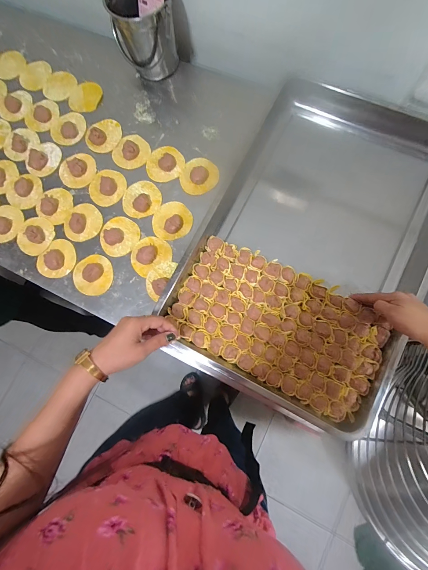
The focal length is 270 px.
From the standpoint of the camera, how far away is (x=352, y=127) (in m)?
0.548

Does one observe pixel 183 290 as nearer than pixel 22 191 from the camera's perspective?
Yes

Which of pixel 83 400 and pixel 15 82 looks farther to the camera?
pixel 15 82

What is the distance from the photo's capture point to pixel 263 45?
62.0 cm

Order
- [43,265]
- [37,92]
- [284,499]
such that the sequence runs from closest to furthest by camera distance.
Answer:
[43,265], [37,92], [284,499]

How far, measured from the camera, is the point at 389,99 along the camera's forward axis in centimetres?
53.5

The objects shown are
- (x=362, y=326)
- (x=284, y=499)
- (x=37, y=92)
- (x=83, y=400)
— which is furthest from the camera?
(x=284, y=499)

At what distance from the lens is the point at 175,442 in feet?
1.218

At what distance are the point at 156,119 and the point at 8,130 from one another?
1.117 feet

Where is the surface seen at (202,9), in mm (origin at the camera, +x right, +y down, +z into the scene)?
(-26, -624, 600)

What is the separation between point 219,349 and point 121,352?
169 mm

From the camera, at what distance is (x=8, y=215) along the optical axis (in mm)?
557

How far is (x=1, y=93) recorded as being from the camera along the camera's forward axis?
621 millimetres

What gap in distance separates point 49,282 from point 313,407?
542 millimetres

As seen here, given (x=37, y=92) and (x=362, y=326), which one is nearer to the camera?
(x=362, y=326)

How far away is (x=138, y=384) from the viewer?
115.1cm

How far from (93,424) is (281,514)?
0.865 meters

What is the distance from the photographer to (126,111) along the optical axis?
1.973ft

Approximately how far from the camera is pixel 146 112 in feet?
1.946

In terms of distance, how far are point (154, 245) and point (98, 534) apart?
0.438 meters

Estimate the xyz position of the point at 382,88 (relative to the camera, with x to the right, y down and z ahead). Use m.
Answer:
(0.343, -0.399, 0.539)

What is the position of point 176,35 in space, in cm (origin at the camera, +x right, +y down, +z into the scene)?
(-8.0, -53.6, 57.0)

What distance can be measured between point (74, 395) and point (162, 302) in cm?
19.0
